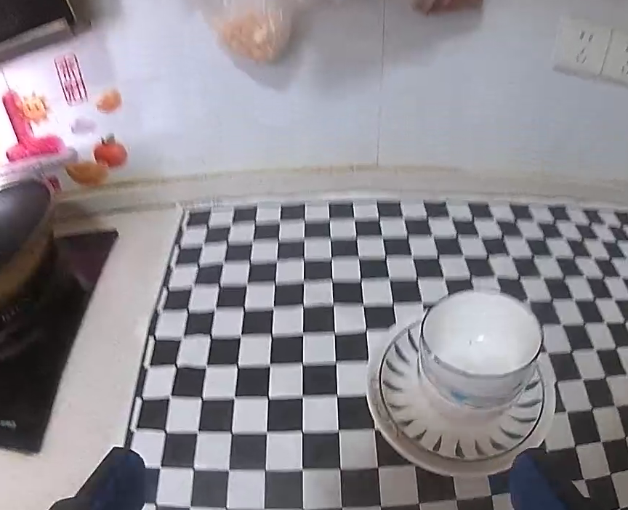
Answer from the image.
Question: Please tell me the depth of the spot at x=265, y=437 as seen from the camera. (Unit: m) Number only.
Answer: 0.445

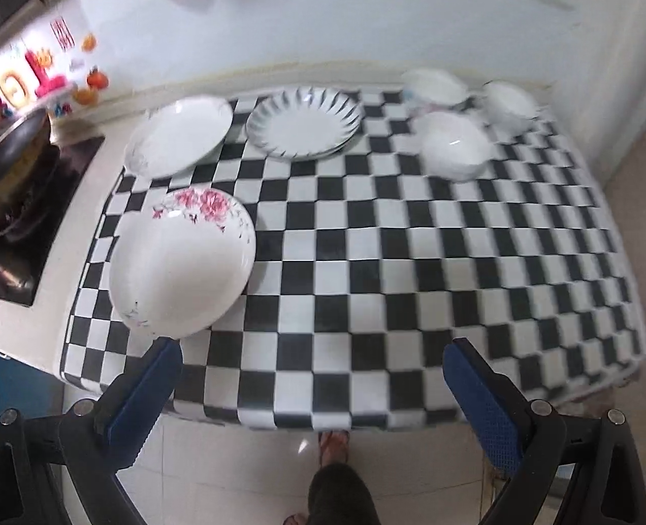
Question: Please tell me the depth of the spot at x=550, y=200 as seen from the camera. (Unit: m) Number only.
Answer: 0.402

